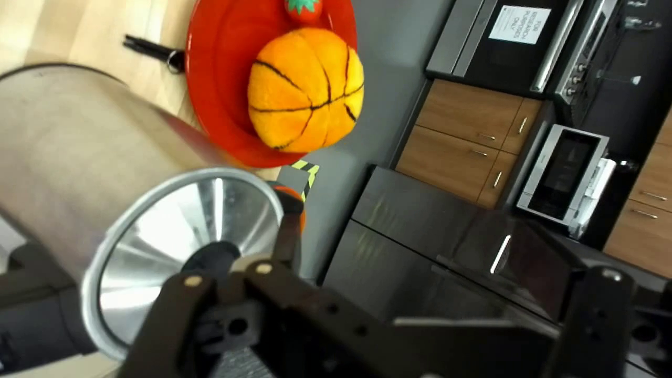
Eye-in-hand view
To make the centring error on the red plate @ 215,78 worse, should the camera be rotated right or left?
Right.
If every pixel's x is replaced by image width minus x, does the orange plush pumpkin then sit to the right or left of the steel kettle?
Left.
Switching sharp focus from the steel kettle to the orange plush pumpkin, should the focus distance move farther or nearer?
Farther.
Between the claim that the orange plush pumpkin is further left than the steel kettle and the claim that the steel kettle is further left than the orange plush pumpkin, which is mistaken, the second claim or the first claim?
The first claim.
